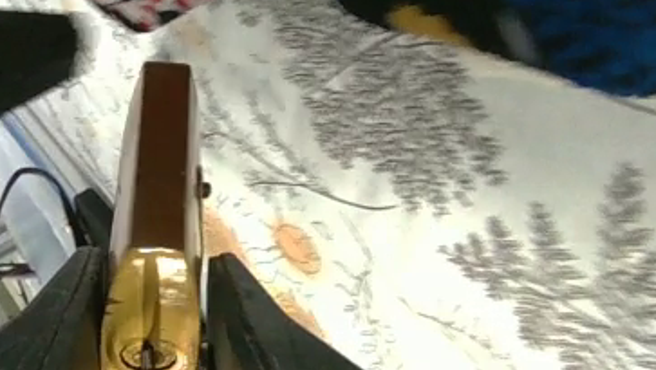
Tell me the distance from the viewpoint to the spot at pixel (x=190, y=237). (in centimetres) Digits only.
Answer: 11.7
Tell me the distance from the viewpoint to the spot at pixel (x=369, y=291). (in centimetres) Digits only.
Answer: 20.6
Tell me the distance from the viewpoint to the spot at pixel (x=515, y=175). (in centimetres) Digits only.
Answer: 14.5
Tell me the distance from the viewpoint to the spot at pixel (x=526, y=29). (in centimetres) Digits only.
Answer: 8.6
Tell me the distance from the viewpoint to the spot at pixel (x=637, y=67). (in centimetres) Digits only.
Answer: 8.1
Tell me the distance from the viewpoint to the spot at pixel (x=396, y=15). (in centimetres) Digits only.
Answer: 10.4
